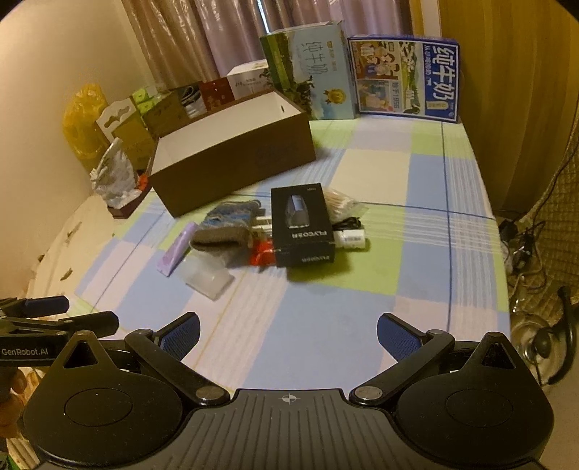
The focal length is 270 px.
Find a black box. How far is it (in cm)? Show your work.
Location: (302, 234)
Edge pixels: (272, 228), (330, 222)
Size in pixels = sqrt((330 - 272)^2 + (228 - 222)^2) = 58 px
Physical size ≈ 7.8 cm
Distance = focal length * physical size / size in pixels = 270 * 7.8 / 58 = 36.3 cm
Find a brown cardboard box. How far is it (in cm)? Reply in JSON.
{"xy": [167, 116], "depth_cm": 126.6}
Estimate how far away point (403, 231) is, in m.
0.395
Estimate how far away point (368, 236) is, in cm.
40.4
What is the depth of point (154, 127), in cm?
118.0
